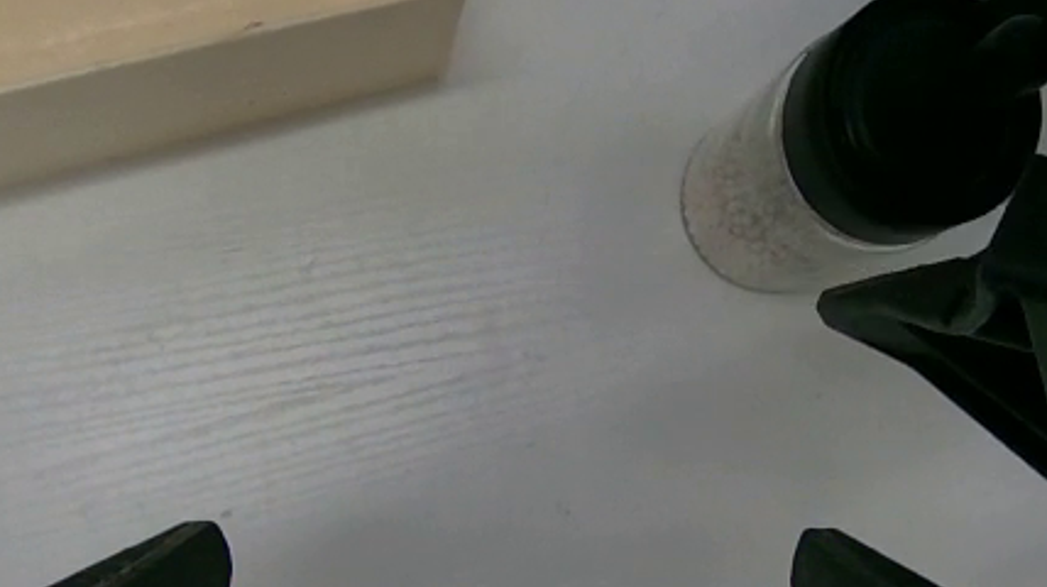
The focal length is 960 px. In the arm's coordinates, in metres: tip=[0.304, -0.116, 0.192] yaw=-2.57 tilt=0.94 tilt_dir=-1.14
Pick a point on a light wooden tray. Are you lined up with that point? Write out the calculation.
Light wooden tray: at (13, 6)
Where the gripper would land if it went straight down: (427, 510)
Gap right in the picture: about -0.133 m
Gap up in the picture: about 0.158 m
Picture right, in the arm's axes = (cos(yaw), sin(yaw)) = (cos(-2.57), sin(-2.57)) = (-0.841, -0.541)
Picture up, in the arm's axes = (-sin(yaw), cos(yaw)) = (0.541, -0.841)
Move = gap right * picture right + gap up * picture up = -0.133 * (-0.841, -0.541) + 0.158 * (0.541, -0.841) = (0.197, -0.061) m
Goal = tip + move = (0.304, -0.116) + (0.197, -0.061) = (0.501, -0.177) m
Distance to move = sqrt(0.197^2 + (-0.061)^2) = 0.206 m
Lined up (within 0.02 m)? 0.206 >= 0.02, so no
